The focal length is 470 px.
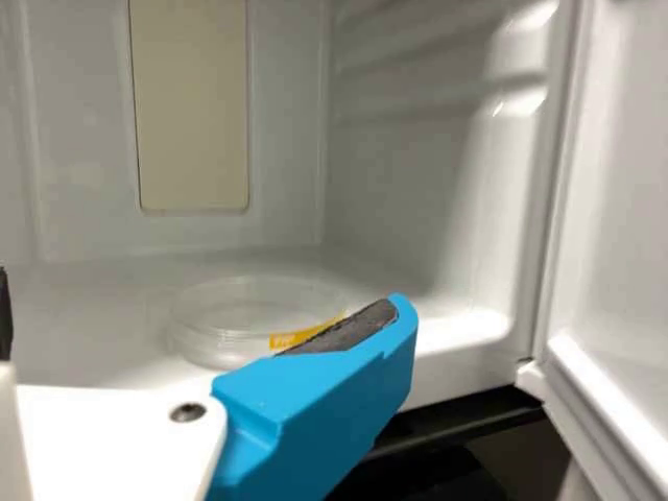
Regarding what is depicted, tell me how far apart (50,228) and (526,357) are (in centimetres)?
34.6

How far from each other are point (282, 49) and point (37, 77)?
18.3 cm

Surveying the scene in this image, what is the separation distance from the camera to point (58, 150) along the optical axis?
1.140 feet

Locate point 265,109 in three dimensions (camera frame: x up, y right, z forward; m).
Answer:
(0.119, -0.058, 0.400)

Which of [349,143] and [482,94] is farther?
[349,143]

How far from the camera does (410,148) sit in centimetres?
34.0

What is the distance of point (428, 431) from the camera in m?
0.24

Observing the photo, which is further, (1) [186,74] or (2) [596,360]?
(1) [186,74]

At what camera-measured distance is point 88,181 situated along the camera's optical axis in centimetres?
36.0

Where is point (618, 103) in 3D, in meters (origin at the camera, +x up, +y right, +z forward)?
(0.068, 0.132, 0.220)

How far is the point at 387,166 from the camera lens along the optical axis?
1.200ft

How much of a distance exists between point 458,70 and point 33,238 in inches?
12.77

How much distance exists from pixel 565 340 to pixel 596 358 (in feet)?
0.07

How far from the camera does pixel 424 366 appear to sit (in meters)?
0.24

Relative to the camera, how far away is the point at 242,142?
15.70 inches

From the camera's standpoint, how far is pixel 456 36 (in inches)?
11.49

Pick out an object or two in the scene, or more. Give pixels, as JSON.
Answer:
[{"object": "dish", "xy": [235, 309]}]
